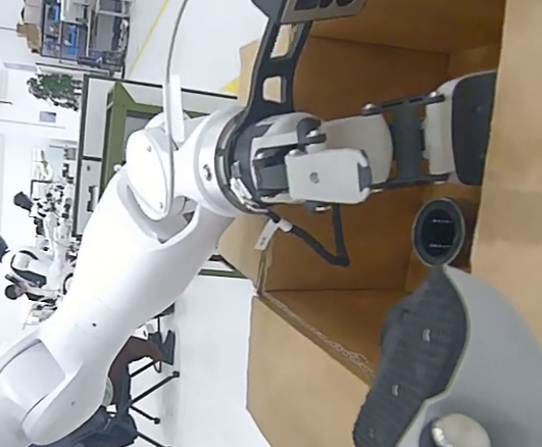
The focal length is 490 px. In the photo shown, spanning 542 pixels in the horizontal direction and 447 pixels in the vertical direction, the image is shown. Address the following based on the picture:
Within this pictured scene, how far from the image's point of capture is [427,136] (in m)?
0.293

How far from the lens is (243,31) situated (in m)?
2.763

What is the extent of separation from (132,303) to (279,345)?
129 mm

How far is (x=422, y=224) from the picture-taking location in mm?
387

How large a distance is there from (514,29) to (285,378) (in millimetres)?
274

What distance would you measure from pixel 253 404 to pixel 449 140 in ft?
0.929

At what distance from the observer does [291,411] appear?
0.376 meters

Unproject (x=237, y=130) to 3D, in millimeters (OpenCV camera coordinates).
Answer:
(-25, -60, 322)

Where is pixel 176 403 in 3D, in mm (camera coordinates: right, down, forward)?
(-707, 1309, 3393)

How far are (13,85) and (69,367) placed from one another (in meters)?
6.667

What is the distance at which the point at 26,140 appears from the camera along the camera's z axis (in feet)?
19.789

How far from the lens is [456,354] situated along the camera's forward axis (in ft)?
0.279

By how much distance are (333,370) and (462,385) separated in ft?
0.836

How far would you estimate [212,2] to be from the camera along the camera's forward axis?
10.891 feet

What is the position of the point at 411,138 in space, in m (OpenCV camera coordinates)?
(0.075, -0.047, 0.295)

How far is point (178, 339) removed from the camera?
3.536 meters

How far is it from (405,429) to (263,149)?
22.0 centimetres

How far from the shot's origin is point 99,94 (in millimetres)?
1949
